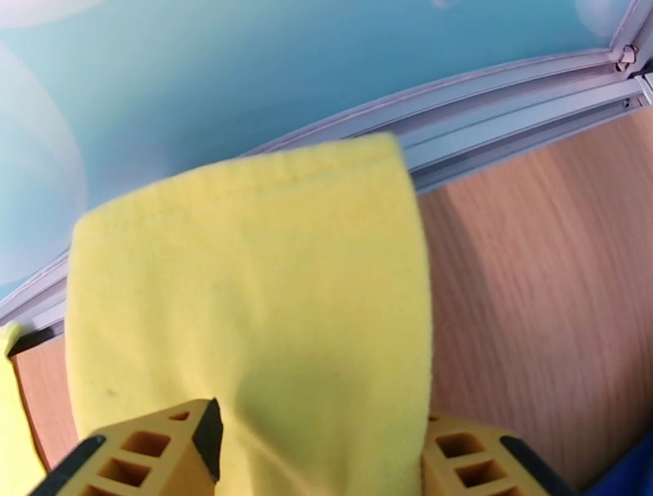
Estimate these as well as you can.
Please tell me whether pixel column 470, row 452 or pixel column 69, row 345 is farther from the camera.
pixel column 69, row 345
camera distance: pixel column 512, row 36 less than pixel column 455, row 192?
no
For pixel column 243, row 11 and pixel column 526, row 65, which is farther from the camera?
pixel column 526, row 65
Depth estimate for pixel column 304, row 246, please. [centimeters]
~10.2 centimetres
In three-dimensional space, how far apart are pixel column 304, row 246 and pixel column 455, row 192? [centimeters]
~5.1 centimetres
